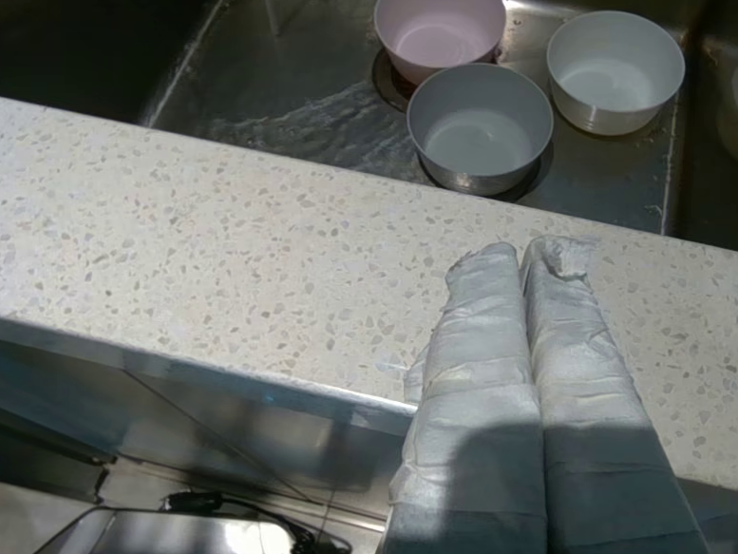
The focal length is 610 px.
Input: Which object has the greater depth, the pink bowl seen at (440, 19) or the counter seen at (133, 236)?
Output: The pink bowl
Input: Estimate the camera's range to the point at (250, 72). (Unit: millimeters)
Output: 614 mm
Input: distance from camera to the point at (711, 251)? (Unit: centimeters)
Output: 23.5 cm
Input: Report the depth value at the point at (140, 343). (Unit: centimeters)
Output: 24.4 cm
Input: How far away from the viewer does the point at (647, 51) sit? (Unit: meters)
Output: 0.539 m
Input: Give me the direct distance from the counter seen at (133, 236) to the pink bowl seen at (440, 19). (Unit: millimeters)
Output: 443 mm
